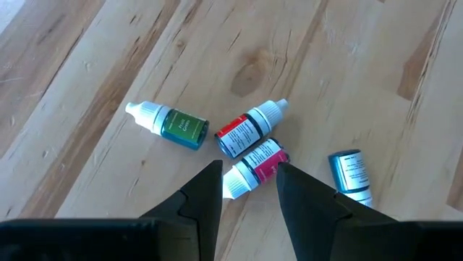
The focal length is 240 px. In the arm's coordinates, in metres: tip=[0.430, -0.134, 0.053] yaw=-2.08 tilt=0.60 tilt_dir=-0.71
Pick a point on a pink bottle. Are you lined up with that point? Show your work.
Pink bottle: pixel (252, 166)
Where the gripper would land if lowered vertically: (246, 175)
Error right in the image ≈ 0.004 m
Error up in the image ≈ 0.005 m
Image right, in the arm's axes = (cos(yaw), sin(yaw)) = (cos(-2.08), sin(-2.08)) = (-0.487, -0.873)
Image up, in the arm's axes = (-sin(yaw), cos(yaw)) = (0.873, -0.487)
Move = error right × image right + error up × image up = 0.004 × (-0.487, -0.873) + 0.005 × (0.873, -0.487) = (0.002, -0.006) m
New position = tip + move = (0.430, -0.134) + (0.002, -0.006) = (0.432, -0.140) m
Length of the move = √(0.002² + (-0.006)²) = 0.006 m
Lined up (within 0.02 m)? 0.006 < 0.02, so yes
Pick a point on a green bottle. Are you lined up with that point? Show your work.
Green bottle: pixel (170, 125)
Where the gripper would land if lowered vertically: (246, 175)
Error right in the image ≈ -0.043 m
Error up in the image ≈ 0.028 m
Image right, in the arm's axes = (cos(yaw), sin(yaw)) = (cos(-2.08), sin(-2.08)) = (-0.487, -0.873)
Image up, in the arm's axes = (-sin(yaw), cos(yaw)) = (0.873, -0.487)
Move = error right × image right + error up × image up = -0.043 × (-0.487, -0.873) + 0.028 × (0.873, -0.487) = (0.045, 0.024) m
New position = tip + move = (0.430, -0.134) + (0.045, 0.024) = (0.475, -0.110) m
Length of the move = √(0.045² + 0.024²) = 0.051 m
Lined up (within 0.02 m)? 0.051 ≥ 0.02, so no
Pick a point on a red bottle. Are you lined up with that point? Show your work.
Red bottle: pixel (249, 130)
Where the gripper would land if lowered vertically: (246, 175)
Error right in the image ≈ 0.003 m
Error up in the image ≈ 0.026 m
Image right, in the arm's axes = (cos(yaw), sin(yaw)) = (cos(-2.08), sin(-2.08)) = (-0.487, -0.873)
Image up, in the arm's axes = (-sin(yaw), cos(yaw)) = (0.873, -0.487)
Move = error right × image right + error up × image up = 0.003 × (-0.487, -0.873) + 0.026 × (0.873, -0.487) = (0.021, -0.015) m
New position = tip + move = (0.430, -0.134) + (0.021, -0.015) = (0.451, -0.149) m
Length of the move = √(0.021² + (-0.015)²) = 0.026 m
Lined up (within 0.02 m)? 0.026 ≥ 0.02, so no
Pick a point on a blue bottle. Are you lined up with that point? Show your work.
Blue bottle: pixel (350, 174)
Where the gripper would land if lowered vertically: (246, 175)
Error right in the image ≈ 0.064 m
Error up in the image ≈ 0.000 m
Image right, in the arm's axes = (cos(yaw), sin(yaw)) = (cos(-2.08), sin(-2.08)) = (-0.487, -0.873)
Image up, in the arm's axes = (-sin(yaw), cos(yaw)) = (0.873, -0.487)
Move = error right × image right + error up × image up = 0.064 × (-0.487, -0.873) + 0.000 × (0.873, -0.487) = (-0.031, -0.056) m
New position = tip + move = (0.430, -0.134) + (-0.031, -0.056) = (0.399, -0.190) m
Length of the move = √((-0.031)² + (-0.056)²) = 0.064 m
Lined up (within 0.02 m)? 0.064 ≥ 0.02, so no
